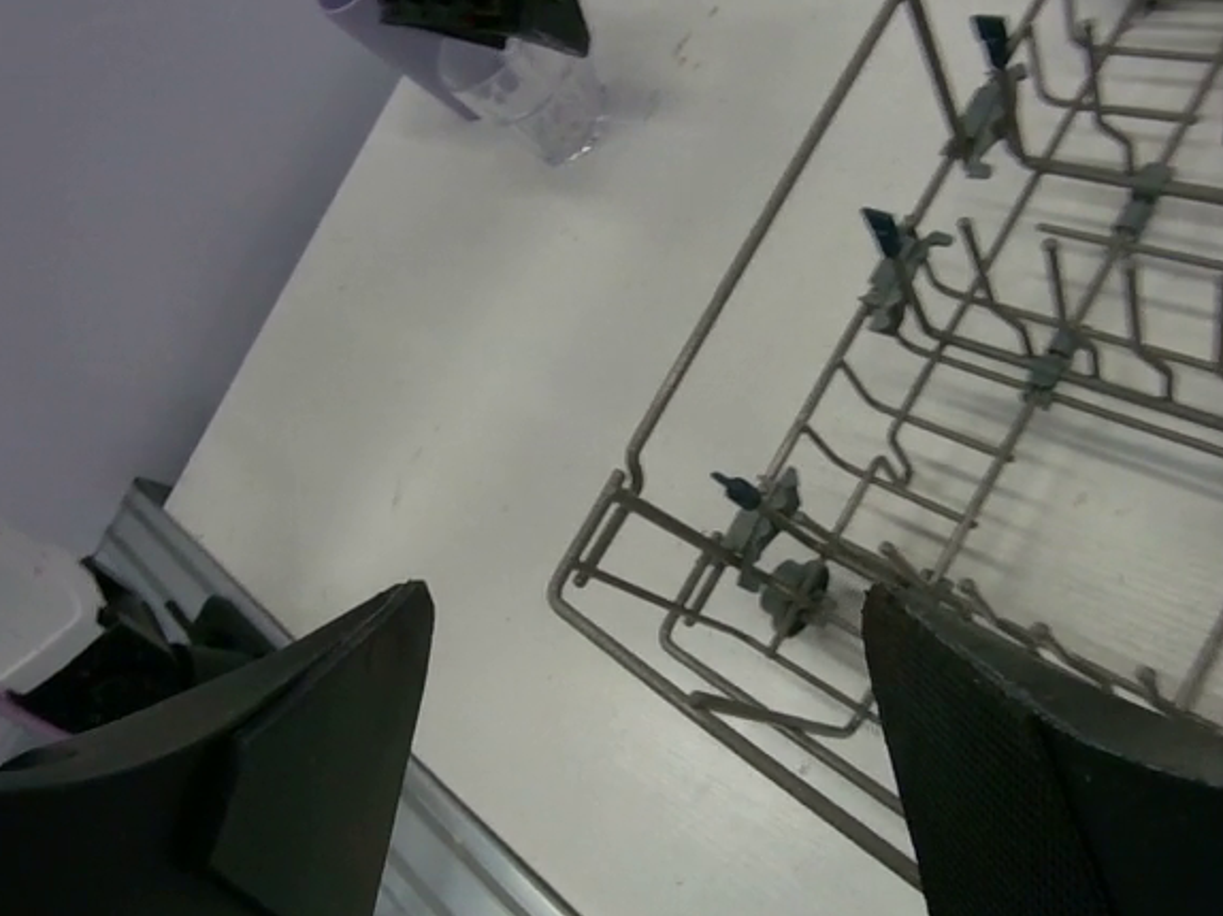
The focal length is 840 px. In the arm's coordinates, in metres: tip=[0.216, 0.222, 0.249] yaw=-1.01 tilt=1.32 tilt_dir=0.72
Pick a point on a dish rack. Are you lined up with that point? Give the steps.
Dish rack: pixel (895, 469)
Spot straight below the gripper: (949, 719)
Error right in the picture ≈ -0.009 m
Error up in the picture ≈ 0.112 m
Picture right, in the arm's axes = (cos(yaw), sin(yaw)) = (cos(-1.01), sin(-1.01)) = (0.532, -0.847)
Picture up, in the arm's axes = (-sin(yaw), cos(yaw)) = (0.847, 0.532)
Move = error right · picture right + error up · picture up = -0.009 · (0.532, -0.847) + 0.112 · (0.847, 0.532) = (0.090, 0.067) m
Goal = tip + move = (0.216, 0.222) + (0.090, 0.067) = (0.306, 0.289) m
Distance to move = √(0.090² + 0.067²) = 0.112 m
Lined up (within 0.02 m)? 0.112 ≥ 0.02, so no
